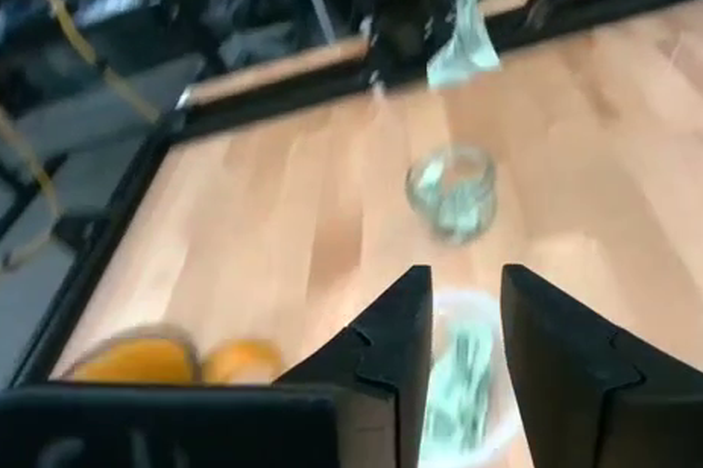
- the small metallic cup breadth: 6.9 cm
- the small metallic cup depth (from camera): 38.9 cm
